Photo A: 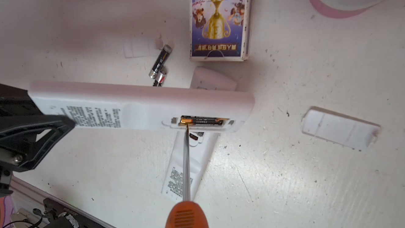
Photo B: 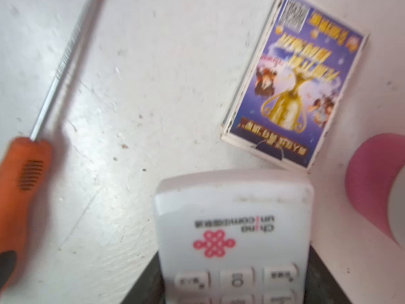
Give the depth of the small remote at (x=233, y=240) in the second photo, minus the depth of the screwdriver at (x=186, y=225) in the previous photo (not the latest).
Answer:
-0.025 m
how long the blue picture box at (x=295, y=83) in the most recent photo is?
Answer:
About 0.088 m
